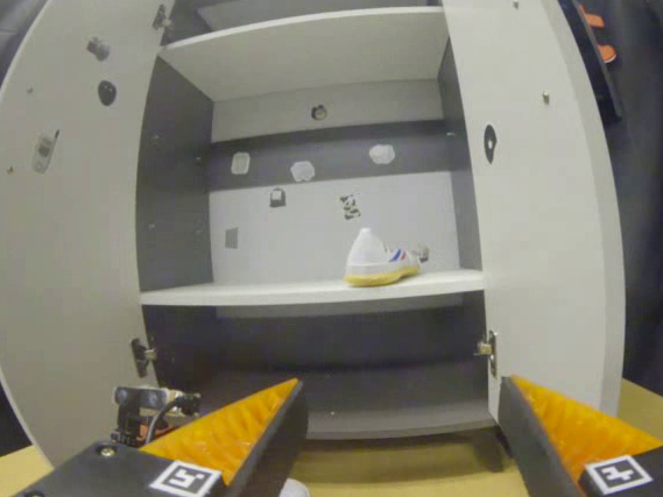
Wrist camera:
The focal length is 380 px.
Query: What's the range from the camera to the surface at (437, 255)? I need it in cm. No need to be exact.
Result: Maybe 72cm.
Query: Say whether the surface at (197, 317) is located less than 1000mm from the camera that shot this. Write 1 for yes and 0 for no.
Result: 1
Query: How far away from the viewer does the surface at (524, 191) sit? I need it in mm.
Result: Maybe 262mm.
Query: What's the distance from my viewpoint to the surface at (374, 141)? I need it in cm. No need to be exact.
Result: 74cm, roughly.
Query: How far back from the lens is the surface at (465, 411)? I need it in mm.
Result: About 387mm from the camera.
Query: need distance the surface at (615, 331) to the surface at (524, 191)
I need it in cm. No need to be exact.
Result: My estimate is 15cm.
